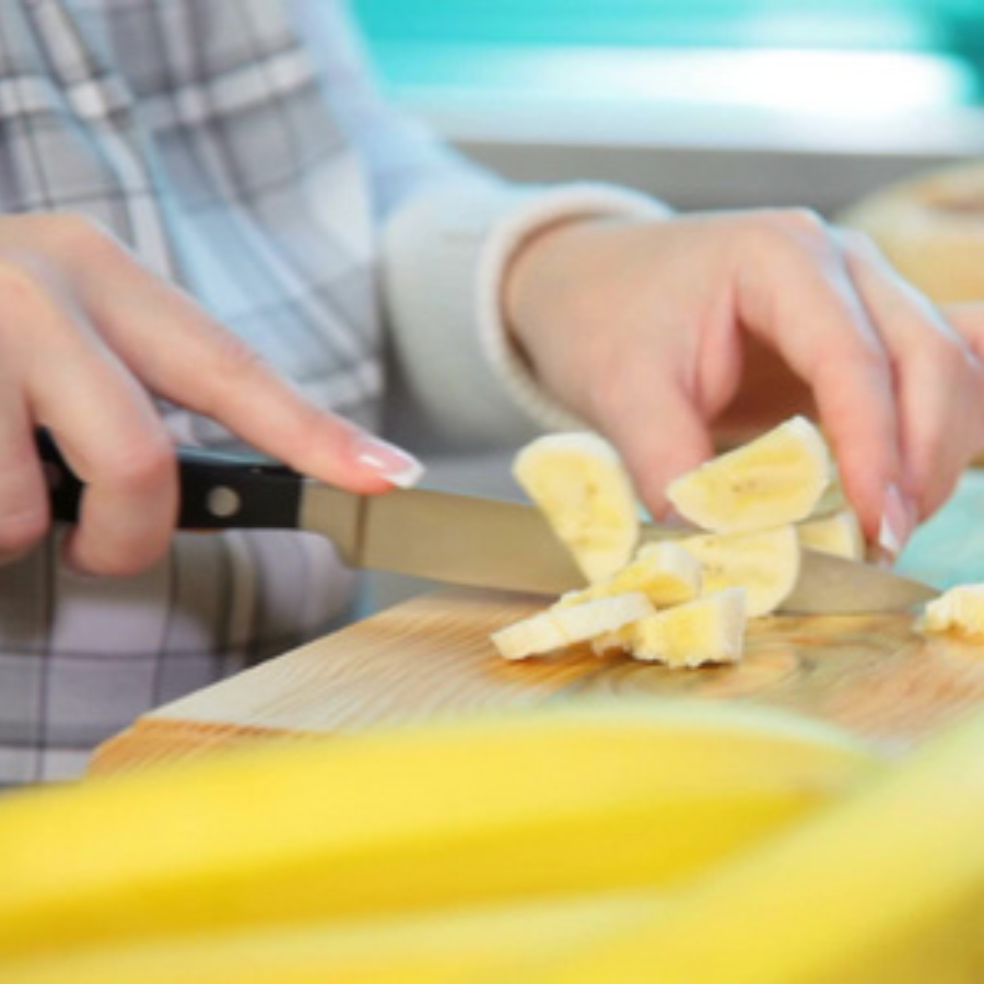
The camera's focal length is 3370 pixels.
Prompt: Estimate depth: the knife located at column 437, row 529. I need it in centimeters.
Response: I'd estimate 82.2 cm.

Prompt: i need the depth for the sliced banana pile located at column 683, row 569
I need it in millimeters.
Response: It's about 805 mm away.

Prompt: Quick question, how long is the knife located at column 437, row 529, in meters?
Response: It's about 0.217 m long.

